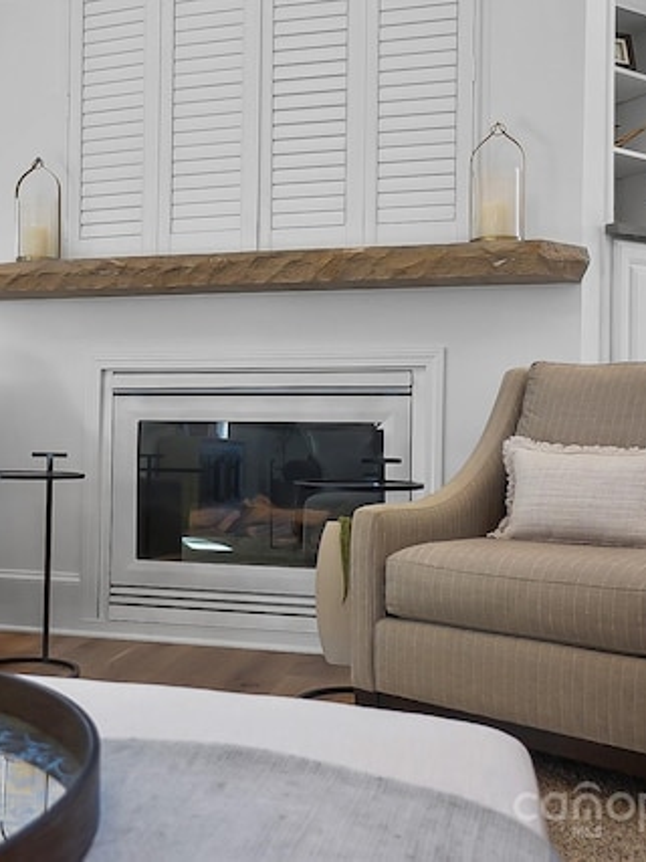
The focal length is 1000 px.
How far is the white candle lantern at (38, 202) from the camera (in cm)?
357.8
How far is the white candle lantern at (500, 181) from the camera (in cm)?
315.2
